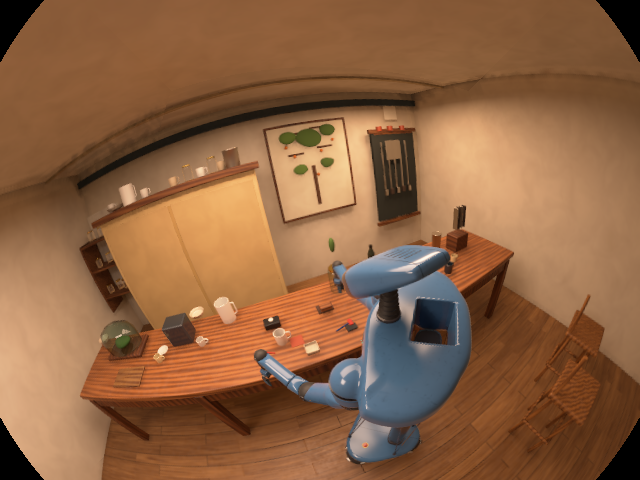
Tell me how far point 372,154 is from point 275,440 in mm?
3922

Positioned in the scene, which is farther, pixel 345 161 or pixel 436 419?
pixel 345 161

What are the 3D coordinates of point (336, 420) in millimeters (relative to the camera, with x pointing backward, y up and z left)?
(-1552, -1664, -152)

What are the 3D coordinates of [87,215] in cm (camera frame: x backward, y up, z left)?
(-213.2, 39.9, 378.6)

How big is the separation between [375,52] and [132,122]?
8.283ft

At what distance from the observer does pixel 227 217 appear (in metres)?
2.298

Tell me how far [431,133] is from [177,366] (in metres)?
4.600

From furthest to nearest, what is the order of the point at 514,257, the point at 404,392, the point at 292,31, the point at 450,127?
the point at 450,127 > the point at 514,257 > the point at 292,31 > the point at 404,392

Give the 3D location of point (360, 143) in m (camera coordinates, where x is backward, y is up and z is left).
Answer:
(-3.307, 1.567, -0.658)

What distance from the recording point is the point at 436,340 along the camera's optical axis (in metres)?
0.632

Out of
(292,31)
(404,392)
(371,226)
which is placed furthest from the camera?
(371,226)

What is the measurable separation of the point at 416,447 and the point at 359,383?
1.527 metres

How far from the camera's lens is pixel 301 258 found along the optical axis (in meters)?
3.679

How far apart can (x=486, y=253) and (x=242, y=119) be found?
3430 millimetres

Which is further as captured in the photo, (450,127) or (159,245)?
(450,127)

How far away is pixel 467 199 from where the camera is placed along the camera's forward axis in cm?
294.9

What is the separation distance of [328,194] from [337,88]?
5.365 ft

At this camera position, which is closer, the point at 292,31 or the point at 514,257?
the point at 292,31

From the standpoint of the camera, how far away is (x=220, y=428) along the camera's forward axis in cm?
148.9

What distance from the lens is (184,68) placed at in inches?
40.20

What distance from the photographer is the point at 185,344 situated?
147.4 cm

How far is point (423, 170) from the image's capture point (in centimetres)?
374.4

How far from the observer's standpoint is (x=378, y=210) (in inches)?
144.33
